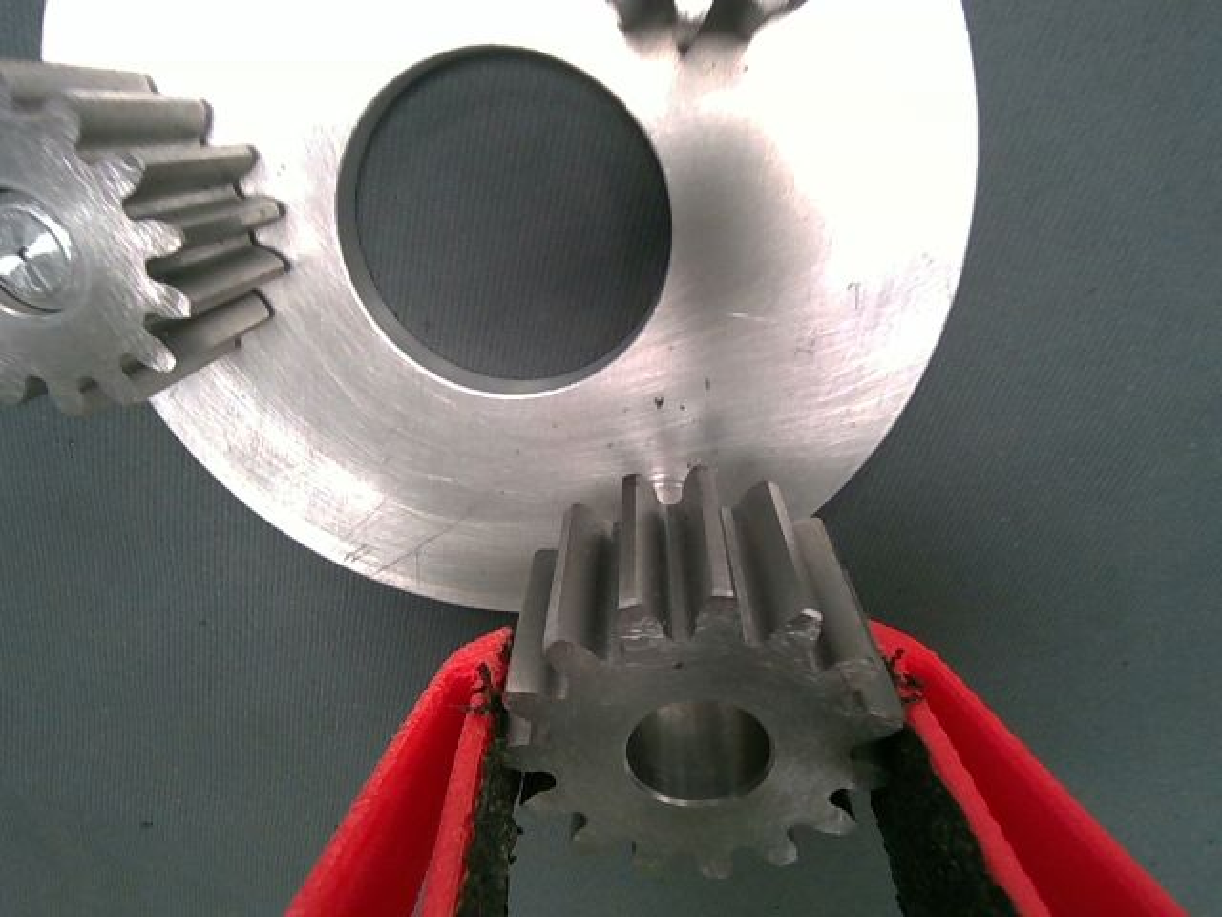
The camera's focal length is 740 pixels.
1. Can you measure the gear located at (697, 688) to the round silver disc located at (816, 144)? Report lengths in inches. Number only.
3.0
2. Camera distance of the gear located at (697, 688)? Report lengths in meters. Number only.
0.074
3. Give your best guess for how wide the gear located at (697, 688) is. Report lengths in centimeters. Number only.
4.1
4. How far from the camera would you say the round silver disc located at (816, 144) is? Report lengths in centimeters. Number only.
10.3
